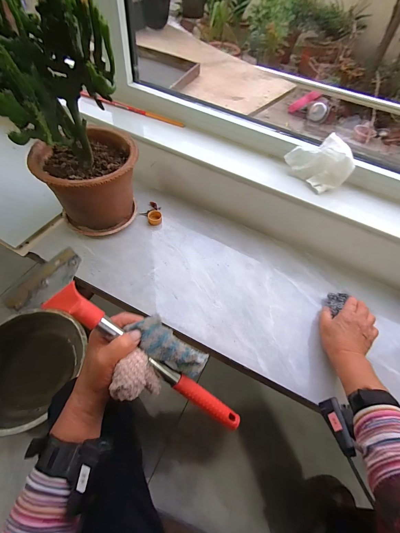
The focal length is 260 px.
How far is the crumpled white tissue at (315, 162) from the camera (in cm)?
56.2
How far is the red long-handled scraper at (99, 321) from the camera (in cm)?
34.7
